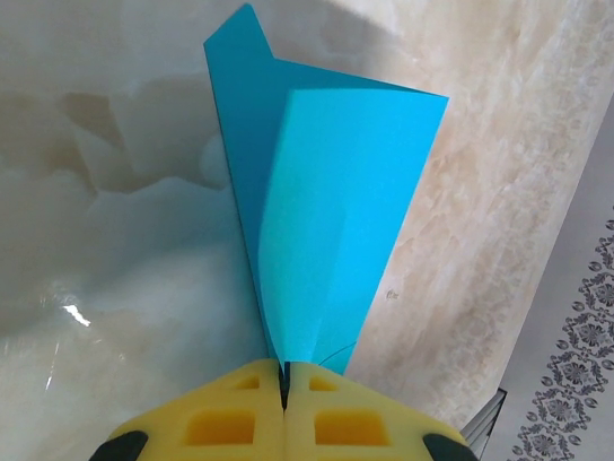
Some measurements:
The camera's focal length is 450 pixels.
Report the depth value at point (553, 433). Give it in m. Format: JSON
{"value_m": 0.650}
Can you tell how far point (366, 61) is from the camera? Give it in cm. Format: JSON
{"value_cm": 14.8}
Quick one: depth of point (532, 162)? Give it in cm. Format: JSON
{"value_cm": 35.4}
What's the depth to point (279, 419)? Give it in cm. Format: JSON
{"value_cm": 6.8}
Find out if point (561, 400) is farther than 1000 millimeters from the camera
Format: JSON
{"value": false}
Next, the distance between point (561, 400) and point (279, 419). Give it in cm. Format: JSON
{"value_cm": 71.2}
